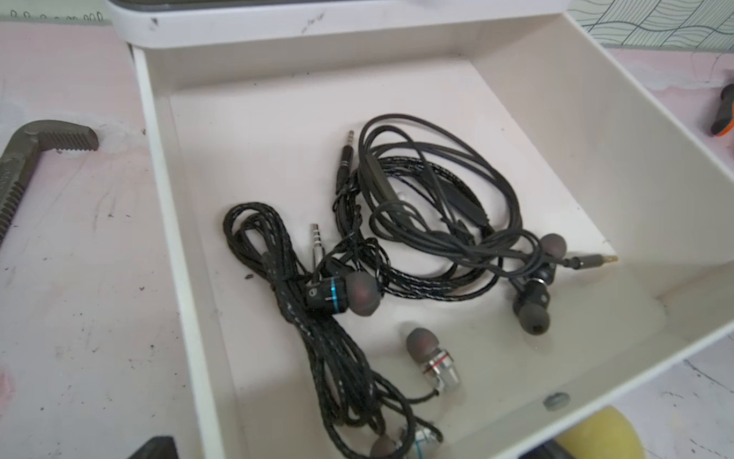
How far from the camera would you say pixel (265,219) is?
Around 142 mm.

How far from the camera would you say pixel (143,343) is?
Around 191 mm.

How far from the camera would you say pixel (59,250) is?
Around 211 mm.

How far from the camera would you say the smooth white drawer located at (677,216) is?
Around 160 mm.

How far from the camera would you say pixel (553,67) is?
Around 196 mm.

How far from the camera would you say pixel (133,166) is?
Around 256 mm.

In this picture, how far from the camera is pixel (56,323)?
Around 188 mm.

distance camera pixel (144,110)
Around 106 mm.

